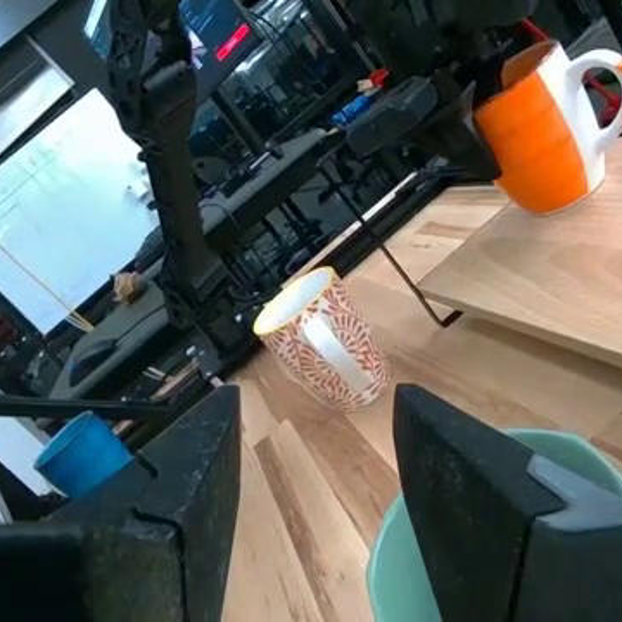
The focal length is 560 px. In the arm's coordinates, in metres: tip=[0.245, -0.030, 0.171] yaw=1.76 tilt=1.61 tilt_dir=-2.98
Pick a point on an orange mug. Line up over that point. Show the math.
Orange mug: at (541, 126)
Going straight down, the gripper lands: below the picture
Offset right in the picture ≈ 0.173 m
Offset up in the picture ≈ 0.309 m
Picture right, in the arm's axes = (cos(yaw), sin(yaw)) = (cos(1.76), sin(1.76)) = (-0.188, 0.982)
Picture up, in the arm's axes = (-sin(yaw), cos(yaw)) = (-0.982, -0.188)
Move = offset right × picture right + offset up × picture up = 0.173 × (-0.188, 0.982) + 0.309 × (-0.982, -0.188) = (-0.336, 0.112) m
New position = tip + move = (0.245, -0.030) + (-0.336, 0.112) = (-0.091, 0.082) m
Distance to move = √((-0.336)² + 0.112²) = 0.354 m
Lined up before moving (within 0.02 m)? 0.354 ≥ 0.02, so no
